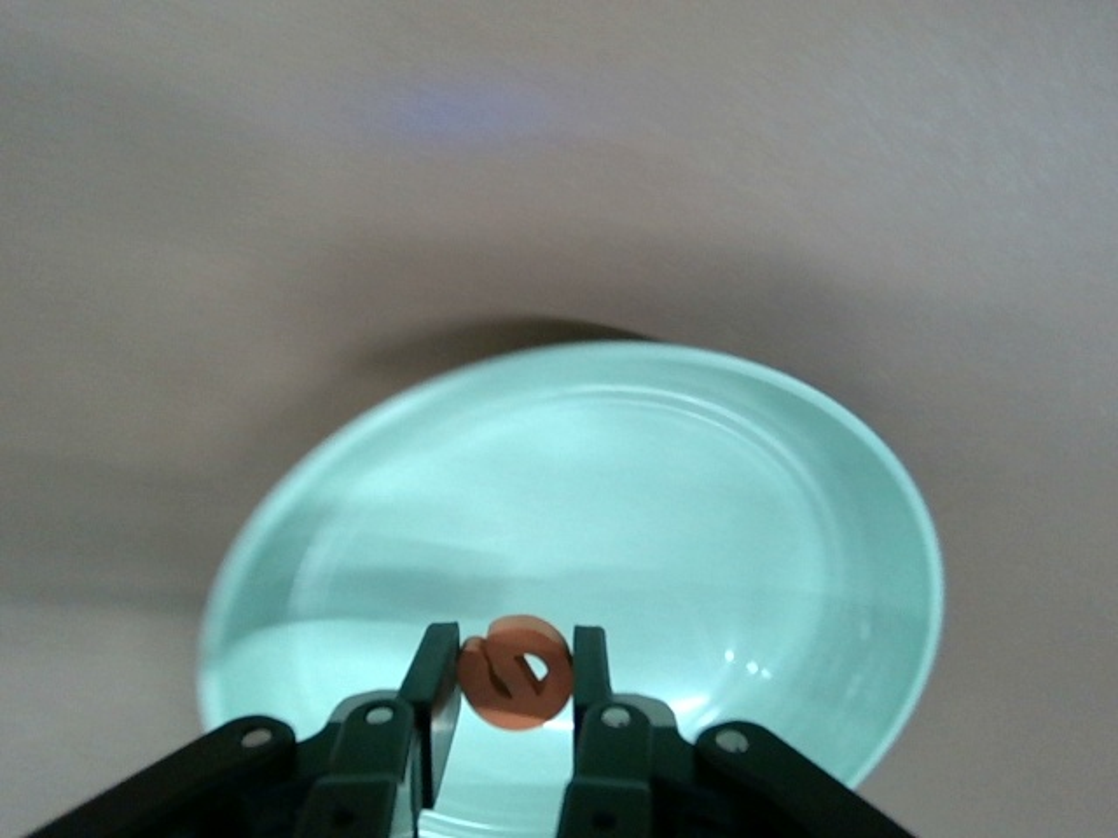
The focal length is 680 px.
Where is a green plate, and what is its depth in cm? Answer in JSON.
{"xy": [682, 498], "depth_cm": 18.4}
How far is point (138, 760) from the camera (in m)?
0.203
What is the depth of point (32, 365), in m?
0.153
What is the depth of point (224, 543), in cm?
17.8
